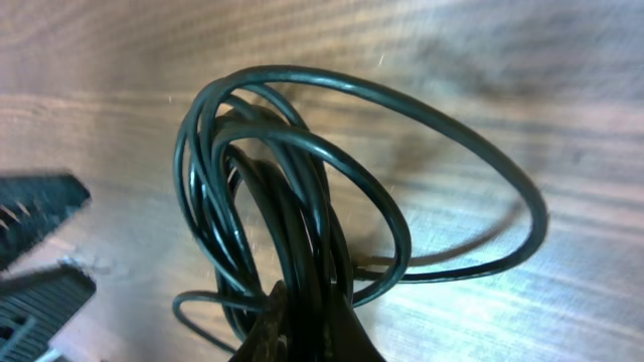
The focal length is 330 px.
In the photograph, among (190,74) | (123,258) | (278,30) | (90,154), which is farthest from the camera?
(123,258)

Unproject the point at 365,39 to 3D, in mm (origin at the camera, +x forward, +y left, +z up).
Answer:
(134, -19, 58)

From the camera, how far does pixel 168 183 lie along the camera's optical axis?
0.760 ft

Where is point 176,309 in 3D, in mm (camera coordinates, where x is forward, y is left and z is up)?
(277, 121, -111)

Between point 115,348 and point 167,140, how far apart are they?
338mm

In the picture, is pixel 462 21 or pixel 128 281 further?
pixel 128 281

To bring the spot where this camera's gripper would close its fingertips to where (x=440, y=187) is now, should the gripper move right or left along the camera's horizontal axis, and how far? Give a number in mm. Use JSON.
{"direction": "right", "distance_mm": 53}

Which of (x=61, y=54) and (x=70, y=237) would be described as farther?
(x=70, y=237)

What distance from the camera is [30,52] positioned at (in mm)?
259

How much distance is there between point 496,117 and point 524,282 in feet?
0.236

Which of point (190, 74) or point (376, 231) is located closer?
point (376, 231)

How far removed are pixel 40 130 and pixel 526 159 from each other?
37.8 cm

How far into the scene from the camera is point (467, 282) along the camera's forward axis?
0.492 ft

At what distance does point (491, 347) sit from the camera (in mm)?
155

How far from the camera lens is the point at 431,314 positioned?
0.165m

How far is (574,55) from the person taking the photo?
0.105 m

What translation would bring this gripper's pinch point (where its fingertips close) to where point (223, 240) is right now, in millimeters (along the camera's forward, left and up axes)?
(43, 40, 9)

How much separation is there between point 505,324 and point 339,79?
0.132 meters

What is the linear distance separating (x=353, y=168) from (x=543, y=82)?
75 mm

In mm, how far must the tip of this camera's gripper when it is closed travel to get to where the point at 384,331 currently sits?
109

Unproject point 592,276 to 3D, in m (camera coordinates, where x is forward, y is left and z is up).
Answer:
(0.124, -0.105, -0.037)

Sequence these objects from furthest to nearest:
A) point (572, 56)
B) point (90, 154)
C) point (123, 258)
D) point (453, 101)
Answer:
1. point (123, 258)
2. point (90, 154)
3. point (453, 101)
4. point (572, 56)

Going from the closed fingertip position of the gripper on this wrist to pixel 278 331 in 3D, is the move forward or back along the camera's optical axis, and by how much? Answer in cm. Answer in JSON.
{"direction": "back", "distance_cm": 3.0}

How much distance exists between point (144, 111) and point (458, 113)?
0.194 m

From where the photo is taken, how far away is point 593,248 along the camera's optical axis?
121 mm

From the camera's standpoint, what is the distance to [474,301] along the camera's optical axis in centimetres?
15.1

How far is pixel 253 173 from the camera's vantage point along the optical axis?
102 millimetres
